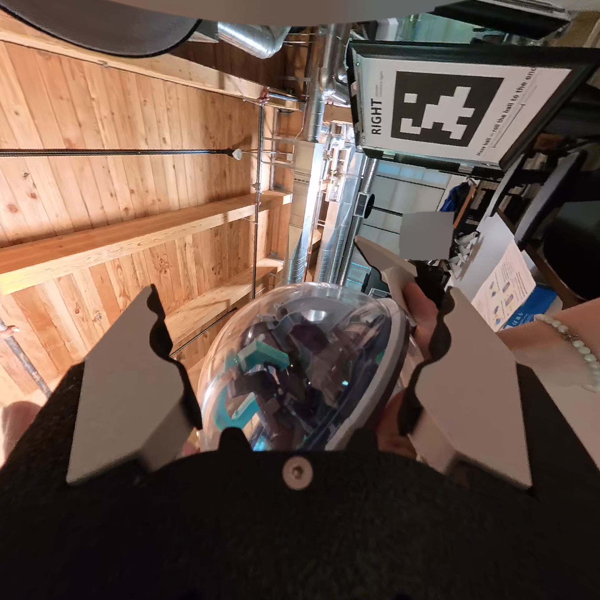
In the actual world, the spot at [7, 22] is how far from the spot at [127, 53] in m? Tell me briefly.
roughly 1.94 m

Which object lies further away from the lens, the spot at [269, 386] or the spot at [111, 195]? Tell me briefly.
The spot at [111, 195], by depth.

Find the distance between the spot at [131, 168] and the camera. Give it in m. Tell me briefly.
Its depth is about 2.24 m.

